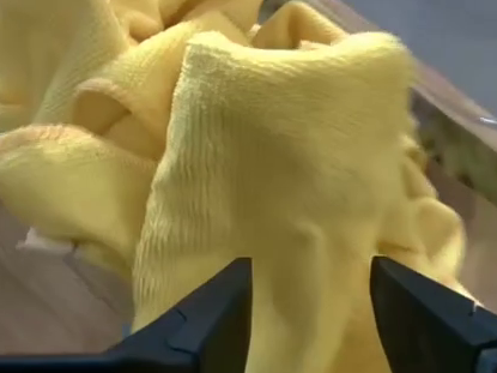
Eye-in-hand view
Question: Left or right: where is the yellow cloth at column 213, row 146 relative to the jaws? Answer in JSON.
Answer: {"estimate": "left"}

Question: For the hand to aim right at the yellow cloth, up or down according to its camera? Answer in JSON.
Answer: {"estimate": "up"}

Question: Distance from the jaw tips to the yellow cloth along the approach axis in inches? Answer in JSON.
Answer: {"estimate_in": 0.4}

